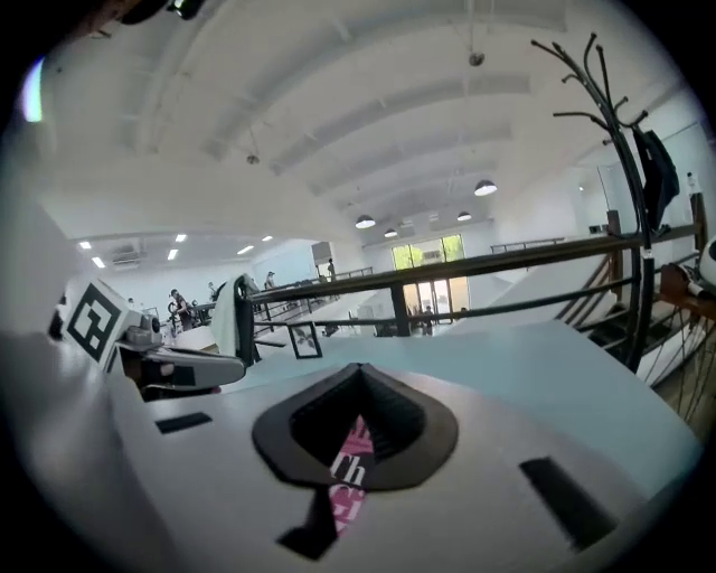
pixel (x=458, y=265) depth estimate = 63 cm.
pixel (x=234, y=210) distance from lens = 268 cm.
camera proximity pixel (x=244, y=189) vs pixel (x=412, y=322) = Pixel (x=412, y=322).
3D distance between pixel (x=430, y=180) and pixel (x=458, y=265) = 528 cm.
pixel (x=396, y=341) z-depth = 65 cm.
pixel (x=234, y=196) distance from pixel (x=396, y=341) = 380 cm.
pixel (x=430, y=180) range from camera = 457 cm.
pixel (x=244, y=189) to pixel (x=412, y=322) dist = 394 cm.
